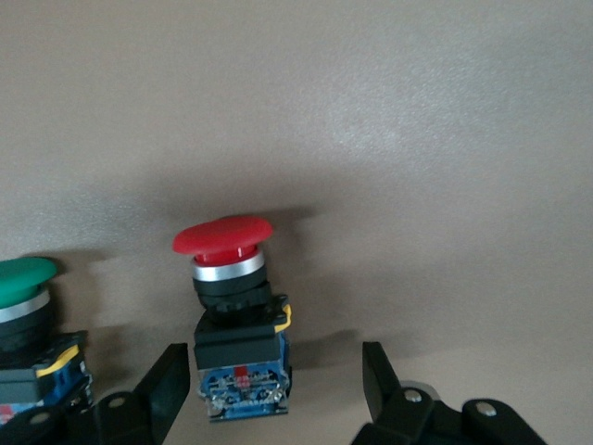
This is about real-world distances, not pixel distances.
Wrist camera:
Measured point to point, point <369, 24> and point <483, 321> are 0.137 metres apart.
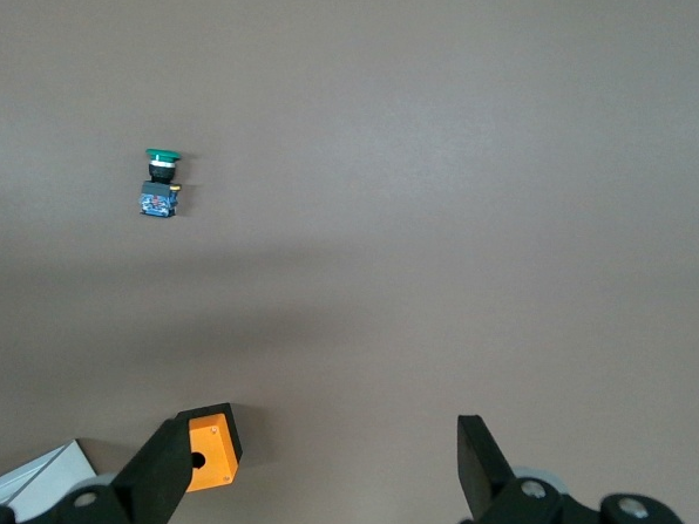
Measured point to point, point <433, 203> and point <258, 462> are 0.418 metres apart.
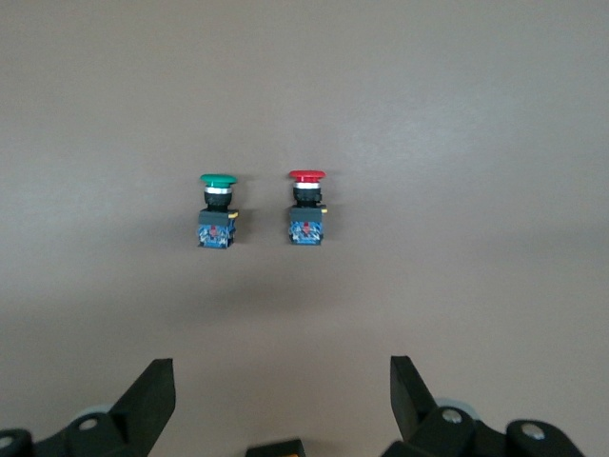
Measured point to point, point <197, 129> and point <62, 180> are 0.176 metres apart.
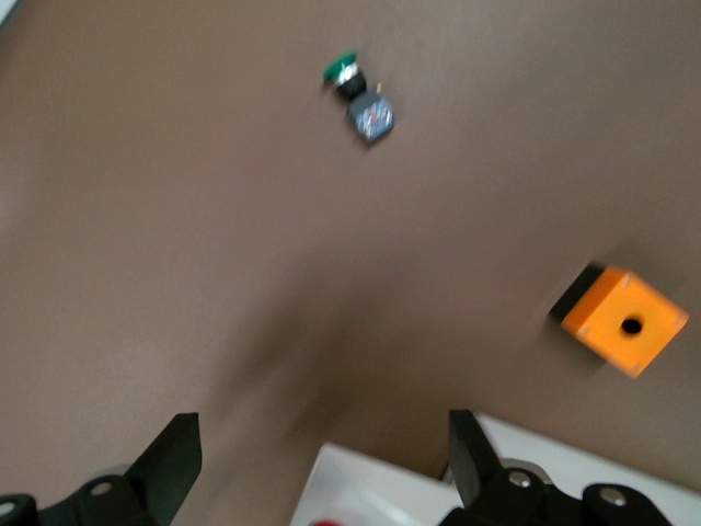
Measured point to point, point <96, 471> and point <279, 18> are 0.560 metres apart.
